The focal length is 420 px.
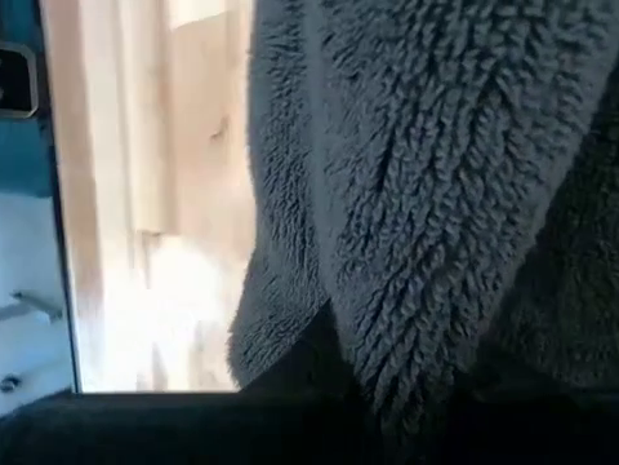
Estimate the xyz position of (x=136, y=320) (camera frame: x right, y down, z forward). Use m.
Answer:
(-0.109, 0.056, 0.272)

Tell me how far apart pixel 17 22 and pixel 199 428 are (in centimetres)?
35.2

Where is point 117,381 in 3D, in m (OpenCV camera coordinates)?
(-0.134, 0.105, 0.303)

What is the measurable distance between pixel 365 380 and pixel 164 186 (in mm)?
188

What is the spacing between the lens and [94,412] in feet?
0.12

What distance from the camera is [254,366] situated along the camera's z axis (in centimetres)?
13.2

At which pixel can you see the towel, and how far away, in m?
(383, 330), 0.068 m

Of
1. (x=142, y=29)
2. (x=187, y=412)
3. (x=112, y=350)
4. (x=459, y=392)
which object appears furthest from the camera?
(x=112, y=350)

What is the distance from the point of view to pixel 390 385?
6.6 cm

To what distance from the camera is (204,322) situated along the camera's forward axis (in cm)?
22.4

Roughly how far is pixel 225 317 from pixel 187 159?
80mm

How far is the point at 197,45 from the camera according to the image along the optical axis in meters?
0.20

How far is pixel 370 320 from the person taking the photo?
69mm

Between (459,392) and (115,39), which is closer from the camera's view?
(459,392)

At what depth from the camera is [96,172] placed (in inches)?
10.75

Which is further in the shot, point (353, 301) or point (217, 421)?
point (353, 301)

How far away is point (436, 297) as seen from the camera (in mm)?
66

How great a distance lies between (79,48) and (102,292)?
15.6 cm
